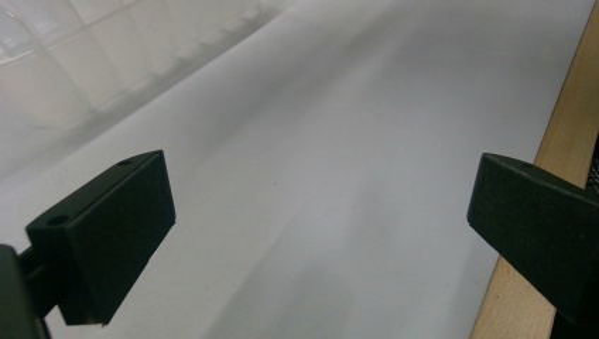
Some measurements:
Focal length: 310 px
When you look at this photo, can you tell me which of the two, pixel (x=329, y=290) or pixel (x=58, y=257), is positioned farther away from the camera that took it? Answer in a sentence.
Measured from the camera, the farther of pixel (x=329, y=290) and pixel (x=58, y=257) is pixel (x=329, y=290).

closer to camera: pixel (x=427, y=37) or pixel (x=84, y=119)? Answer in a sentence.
Comparing how far pixel (x=427, y=37) and pixel (x=84, y=119) are from the camera, the nearer is pixel (x=84, y=119).

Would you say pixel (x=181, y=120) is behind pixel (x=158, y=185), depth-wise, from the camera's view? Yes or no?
yes

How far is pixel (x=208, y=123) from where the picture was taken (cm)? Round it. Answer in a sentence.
From the lens, pixel (x=208, y=123) is about 20 cm away.

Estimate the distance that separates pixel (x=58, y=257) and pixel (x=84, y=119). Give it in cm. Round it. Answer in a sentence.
The distance of pixel (x=58, y=257) from pixel (x=84, y=119) is about 18 cm.

